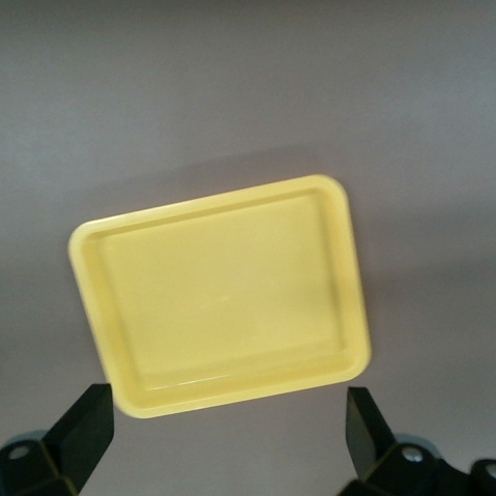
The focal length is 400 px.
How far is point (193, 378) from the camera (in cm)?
53.9
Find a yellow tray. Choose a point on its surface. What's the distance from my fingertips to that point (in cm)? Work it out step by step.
Where the fingertips would meet: at (234, 396), depth ~ 16.4 cm
Yellow tray: at (82, 269), depth ~ 47.8 cm
Ahead = object depth - fingertip depth = 47.8 - 16.4 = 31.4 cm
Right of the fingertips ~ -20.2 cm
Down from the fingertips ~ -3.6 cm
Straight-line distance = sqrt(ahead**2 + right**2 + down**2) = sqrt(31.4**2 + (-20.2)**2 + (-3.6)**2) = 37.5 cm
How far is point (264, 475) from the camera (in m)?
0.57
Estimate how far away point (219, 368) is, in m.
0.54
